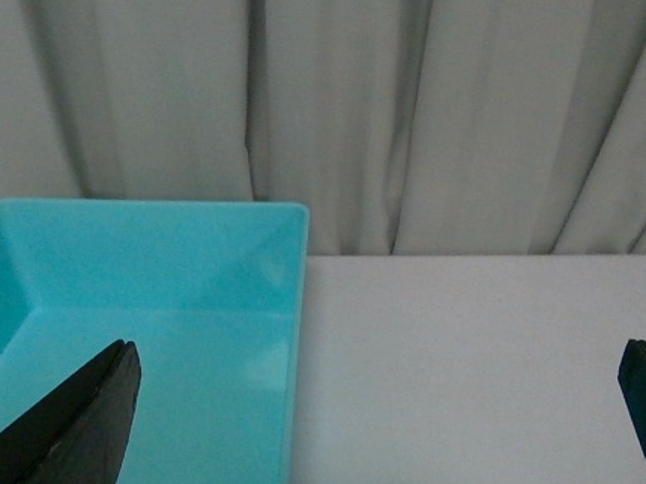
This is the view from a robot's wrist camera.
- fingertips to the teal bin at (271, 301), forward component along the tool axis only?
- ~299 mm
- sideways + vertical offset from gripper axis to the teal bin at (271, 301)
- left: 44 mm / down: 222 mm
